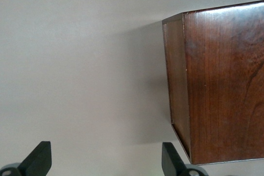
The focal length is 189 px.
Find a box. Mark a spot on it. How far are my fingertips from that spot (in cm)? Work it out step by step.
Where the fingertips would meet: at (106, 152), depth: about 16.4 cm
Box: at (223, 83), depth: about 38.9 cm
Forward = object depth - fingertip depth = 38.9 - 16.4 = 22.5 cm
Right of the fingertips: about 23.0 cm
Down from the fingertips: about -5.6 cm
Total distance = sqrt(forward^2 + right^2 + down^2) = sqrt(22.5^2 + 23.0^2 + (-5.6)^2) = 32.7 cm
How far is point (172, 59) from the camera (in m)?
0.508
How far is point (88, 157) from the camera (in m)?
0.685
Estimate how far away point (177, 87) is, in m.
0.486
